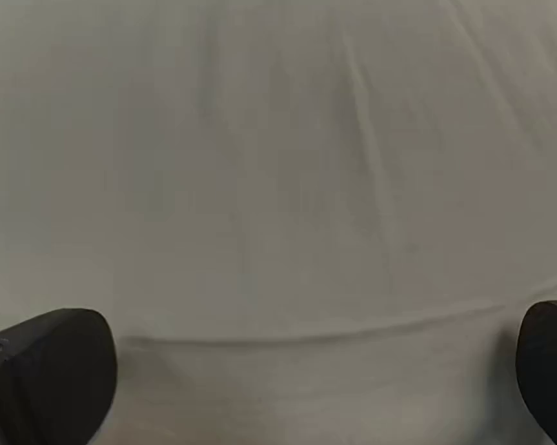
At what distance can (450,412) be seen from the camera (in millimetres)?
80

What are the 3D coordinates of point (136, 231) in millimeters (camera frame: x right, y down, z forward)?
(-45, 4, 112)

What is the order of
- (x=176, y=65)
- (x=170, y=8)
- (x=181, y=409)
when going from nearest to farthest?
(x=181, y=409) → (x=176, y=65) → (x=170, y=8)

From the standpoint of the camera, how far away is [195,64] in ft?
0.47

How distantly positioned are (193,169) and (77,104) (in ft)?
0.24

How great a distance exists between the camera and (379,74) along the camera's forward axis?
130mm

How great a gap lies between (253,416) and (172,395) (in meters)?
0.02

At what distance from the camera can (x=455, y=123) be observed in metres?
0.12

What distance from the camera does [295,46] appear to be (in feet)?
0.47

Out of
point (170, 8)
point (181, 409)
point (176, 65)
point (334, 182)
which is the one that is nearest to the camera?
point (181, 409)

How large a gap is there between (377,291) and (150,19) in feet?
0.56

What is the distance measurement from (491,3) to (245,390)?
20.3 cm

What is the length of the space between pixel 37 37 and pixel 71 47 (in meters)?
0.04

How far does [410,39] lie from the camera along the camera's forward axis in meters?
0.14

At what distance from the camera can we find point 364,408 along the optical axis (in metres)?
0.08

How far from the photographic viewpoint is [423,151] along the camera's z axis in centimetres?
11.3

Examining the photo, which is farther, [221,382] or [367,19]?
[367,19]

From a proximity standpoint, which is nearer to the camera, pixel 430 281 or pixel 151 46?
pixel 430 281

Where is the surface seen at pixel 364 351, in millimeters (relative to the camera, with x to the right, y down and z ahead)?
(21, 34, 90)

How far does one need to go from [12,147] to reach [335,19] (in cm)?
16.0

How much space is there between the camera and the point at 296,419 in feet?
0.28

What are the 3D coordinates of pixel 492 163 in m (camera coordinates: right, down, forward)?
(0.071, -0.017, 0.107)

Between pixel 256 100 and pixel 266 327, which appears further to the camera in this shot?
pixel 256 100
